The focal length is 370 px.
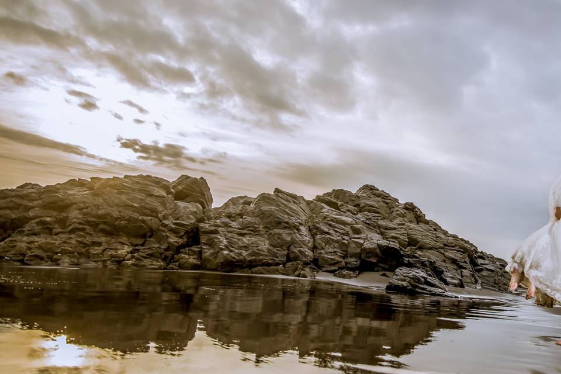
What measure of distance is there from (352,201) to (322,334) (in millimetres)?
50920

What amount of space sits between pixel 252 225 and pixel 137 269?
13609 mm

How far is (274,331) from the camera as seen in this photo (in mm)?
7703

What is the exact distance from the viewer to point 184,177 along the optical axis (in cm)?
5091

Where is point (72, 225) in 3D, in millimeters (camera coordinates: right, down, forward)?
(-18957, 3546, 33625)

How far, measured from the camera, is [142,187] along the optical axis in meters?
41.6

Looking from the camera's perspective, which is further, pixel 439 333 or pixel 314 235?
pixel 314 235

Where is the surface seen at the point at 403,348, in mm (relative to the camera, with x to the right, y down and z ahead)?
(2326, 3056, 6969)

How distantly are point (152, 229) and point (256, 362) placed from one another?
33597mm

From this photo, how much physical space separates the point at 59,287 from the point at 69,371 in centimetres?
1018

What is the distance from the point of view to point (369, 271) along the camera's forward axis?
36375 mm

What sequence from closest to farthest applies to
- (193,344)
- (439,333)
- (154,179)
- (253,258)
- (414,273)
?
1. (193,344)
2. (439,333)
3. (414,273)
4. (253,258)
5. (154,179)

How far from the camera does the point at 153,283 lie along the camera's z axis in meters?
17.2

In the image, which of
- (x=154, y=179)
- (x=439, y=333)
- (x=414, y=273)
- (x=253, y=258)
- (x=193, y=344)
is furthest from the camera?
(x=154, y=179)

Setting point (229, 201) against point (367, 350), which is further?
point (229, 201)

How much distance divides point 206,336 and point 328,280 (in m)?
24.8

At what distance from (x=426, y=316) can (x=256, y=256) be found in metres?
24.2

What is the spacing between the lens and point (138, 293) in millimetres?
12656

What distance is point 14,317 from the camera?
282 inches

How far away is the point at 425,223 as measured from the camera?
198 ft

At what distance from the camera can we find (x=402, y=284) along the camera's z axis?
25047 mm

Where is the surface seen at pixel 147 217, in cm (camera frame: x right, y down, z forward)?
(-1347, 305, 3734)

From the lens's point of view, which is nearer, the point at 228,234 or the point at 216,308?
the point at 216,308
